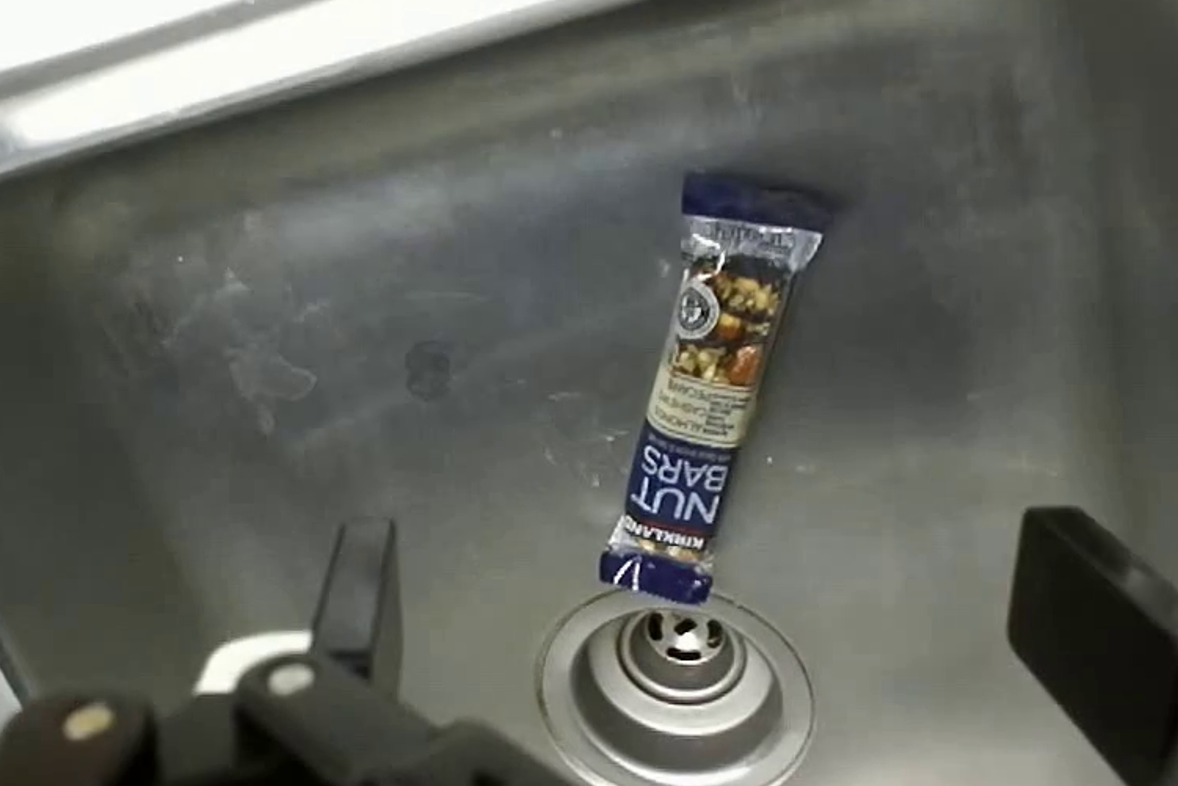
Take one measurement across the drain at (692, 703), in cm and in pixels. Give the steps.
True size ≈ 11.2 cm
Edges: (540, 695), (811, 710)
Size in pixels = √((811 − 540)² + (710 − 695)²) = 271 px
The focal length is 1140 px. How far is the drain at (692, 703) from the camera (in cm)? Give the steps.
Distance = focal length × true size / size in pixels = 1140 × 11.2 / 271 = 47.1 cm
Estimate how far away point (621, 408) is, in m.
0.421
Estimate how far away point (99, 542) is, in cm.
42.0
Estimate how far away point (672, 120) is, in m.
0.366
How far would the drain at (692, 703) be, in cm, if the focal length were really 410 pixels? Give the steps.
Distance = focal length × true size / size in pixels = 410 × 11.2 / 271 = 16.9 cm
